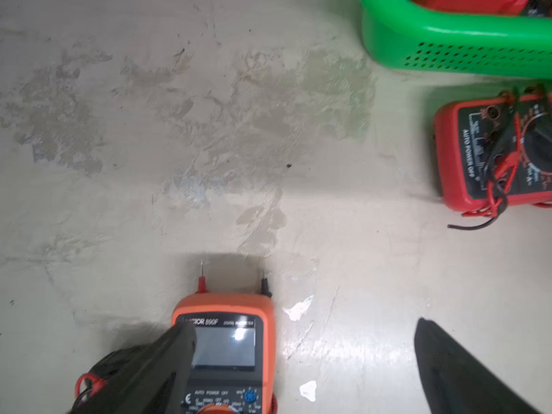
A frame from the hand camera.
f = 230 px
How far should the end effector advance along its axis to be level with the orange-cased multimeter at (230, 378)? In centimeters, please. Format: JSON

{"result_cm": 3.7}

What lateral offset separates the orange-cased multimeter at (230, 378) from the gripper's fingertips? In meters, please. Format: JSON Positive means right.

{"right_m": -0.057}

